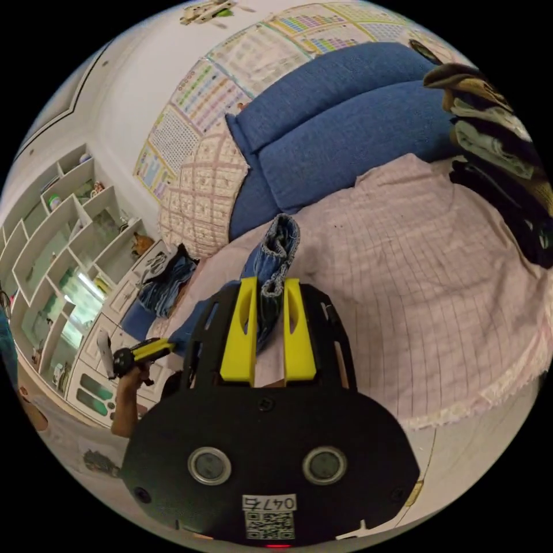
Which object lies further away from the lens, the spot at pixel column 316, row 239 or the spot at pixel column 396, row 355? The spot at pixel column 316, row 239.
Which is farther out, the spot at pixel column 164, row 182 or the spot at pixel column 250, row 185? The spot at pixel column 164, row 182.
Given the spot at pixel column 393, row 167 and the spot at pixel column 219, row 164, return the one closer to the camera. The spot at pixel column 393, row 167.
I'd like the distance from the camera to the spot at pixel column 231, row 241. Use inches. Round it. Approximately 54 inches.
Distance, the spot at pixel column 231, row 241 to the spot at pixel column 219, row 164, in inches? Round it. Approximately 25 inches.
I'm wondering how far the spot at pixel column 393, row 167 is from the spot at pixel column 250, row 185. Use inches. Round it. Approximately 35 inches.
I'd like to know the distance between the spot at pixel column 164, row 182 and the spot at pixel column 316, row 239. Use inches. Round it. Approximately 100 inches.
